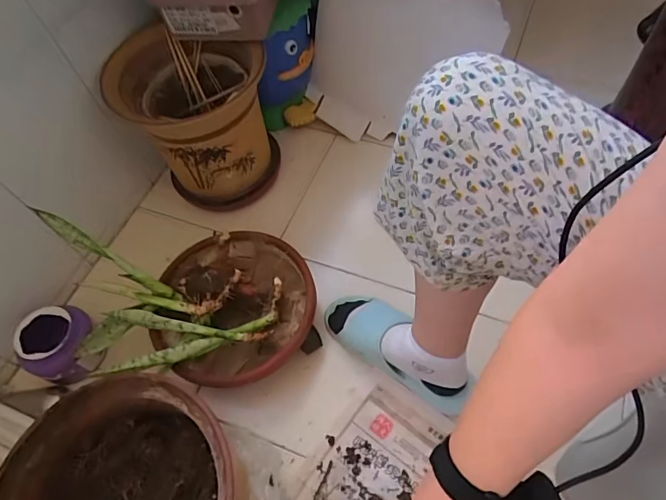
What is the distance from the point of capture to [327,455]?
26.53 inches

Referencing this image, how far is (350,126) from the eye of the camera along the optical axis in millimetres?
1073

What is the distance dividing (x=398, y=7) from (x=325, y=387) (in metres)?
0.711

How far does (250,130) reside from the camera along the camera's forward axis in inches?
32.25

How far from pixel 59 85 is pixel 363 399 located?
0.691m

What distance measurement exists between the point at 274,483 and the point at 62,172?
676 millimetres

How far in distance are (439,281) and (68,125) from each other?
0.710 meters

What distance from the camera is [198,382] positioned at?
0.682 meters

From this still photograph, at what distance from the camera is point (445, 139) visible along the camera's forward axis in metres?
0.376

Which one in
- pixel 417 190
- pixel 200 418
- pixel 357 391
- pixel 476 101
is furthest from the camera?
pixel 357 391

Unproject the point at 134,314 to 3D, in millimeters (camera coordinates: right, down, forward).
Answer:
(-289, 94, 697)

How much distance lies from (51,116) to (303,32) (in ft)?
1.579

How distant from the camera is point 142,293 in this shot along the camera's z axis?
0.719m

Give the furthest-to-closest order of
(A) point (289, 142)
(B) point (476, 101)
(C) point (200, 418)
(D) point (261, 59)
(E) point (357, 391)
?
(A) point (289, 142) → (D) point (261, 59) → (E) point (357, 391) → (C) point (200, 418) → (B) point (476, 101)

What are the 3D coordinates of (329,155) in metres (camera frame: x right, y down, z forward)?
(-0.007, -0.199, 0.994)

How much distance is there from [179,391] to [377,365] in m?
0.307

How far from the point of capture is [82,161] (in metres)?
0.893

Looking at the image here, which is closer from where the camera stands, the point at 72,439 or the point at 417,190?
the point at 417,190

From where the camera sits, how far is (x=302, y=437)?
0.689 meters

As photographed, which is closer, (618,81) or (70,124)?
(70,124)

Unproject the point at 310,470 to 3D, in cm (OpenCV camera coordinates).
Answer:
(-3.1, 31.5, 66.4)

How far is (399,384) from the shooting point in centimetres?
71.0

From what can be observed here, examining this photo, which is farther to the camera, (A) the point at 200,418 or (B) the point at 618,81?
(B) the point at 618,81
